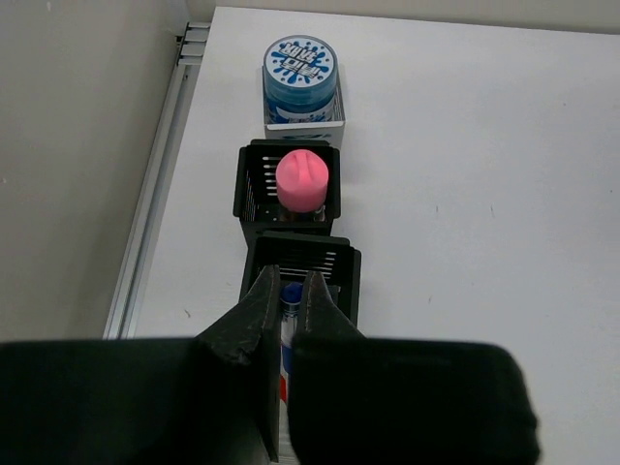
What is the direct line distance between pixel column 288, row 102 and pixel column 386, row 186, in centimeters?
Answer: 16.6
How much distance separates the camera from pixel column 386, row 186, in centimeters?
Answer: 44.1
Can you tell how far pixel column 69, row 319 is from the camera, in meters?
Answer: 0.336
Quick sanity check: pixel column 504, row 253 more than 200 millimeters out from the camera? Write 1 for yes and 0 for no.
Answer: 1
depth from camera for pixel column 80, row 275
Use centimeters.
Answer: 35.1
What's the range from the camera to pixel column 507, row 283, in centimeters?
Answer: 39.6
